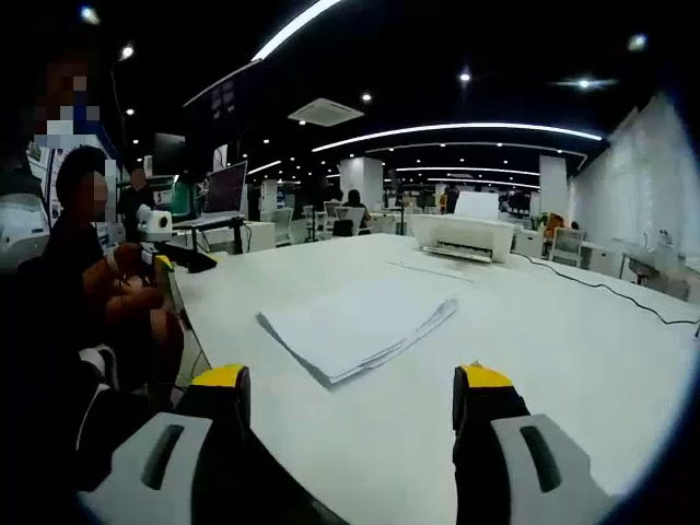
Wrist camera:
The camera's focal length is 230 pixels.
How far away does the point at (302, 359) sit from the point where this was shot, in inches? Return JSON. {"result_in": 9.9}
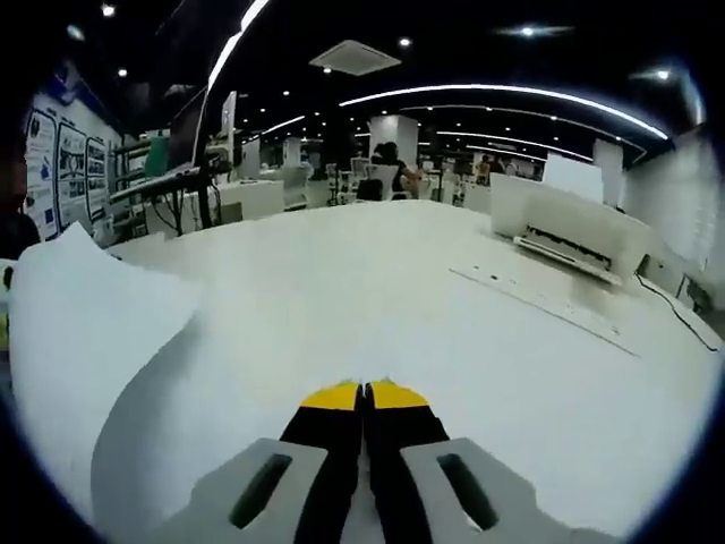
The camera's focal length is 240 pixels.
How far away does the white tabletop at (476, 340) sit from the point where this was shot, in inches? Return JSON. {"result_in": 6.8}
